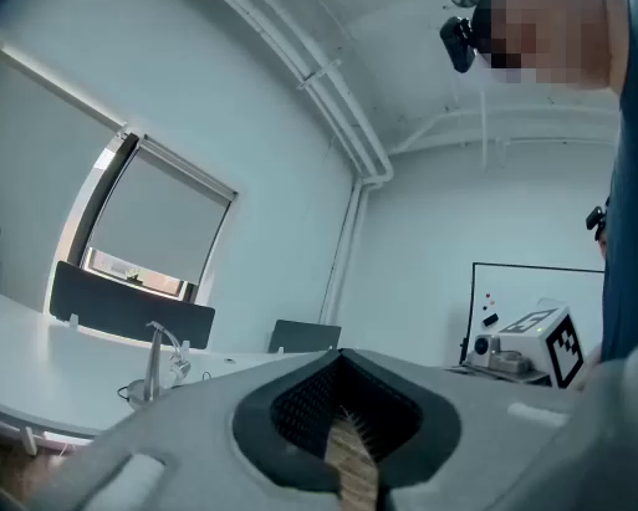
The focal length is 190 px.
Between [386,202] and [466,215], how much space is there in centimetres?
97.2

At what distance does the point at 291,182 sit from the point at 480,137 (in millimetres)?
2157

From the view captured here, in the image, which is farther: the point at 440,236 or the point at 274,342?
the point at 440,236

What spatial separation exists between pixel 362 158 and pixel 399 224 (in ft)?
2.853

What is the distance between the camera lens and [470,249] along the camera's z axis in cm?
148.1

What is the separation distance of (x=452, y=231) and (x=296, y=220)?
1560 millimetres

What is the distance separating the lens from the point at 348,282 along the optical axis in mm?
1978

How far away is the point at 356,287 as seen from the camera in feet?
6.556

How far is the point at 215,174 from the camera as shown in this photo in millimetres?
1175

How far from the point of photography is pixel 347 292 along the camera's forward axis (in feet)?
6.436

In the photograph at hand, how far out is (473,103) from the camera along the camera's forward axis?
54.91 inches

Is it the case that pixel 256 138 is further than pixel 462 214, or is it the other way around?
pixel 462 214

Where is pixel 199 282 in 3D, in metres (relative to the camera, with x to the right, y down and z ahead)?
(-0.802, 0.178, 1.172)

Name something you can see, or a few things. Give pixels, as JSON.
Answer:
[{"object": "lamp", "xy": [157, 361]}]

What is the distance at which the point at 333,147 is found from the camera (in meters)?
1.951

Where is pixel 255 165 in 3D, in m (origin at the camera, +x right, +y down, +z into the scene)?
(-0.471, -0.645, 1.284)

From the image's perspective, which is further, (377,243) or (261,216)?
(377,243)

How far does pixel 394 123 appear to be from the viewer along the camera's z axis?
83.38 inches
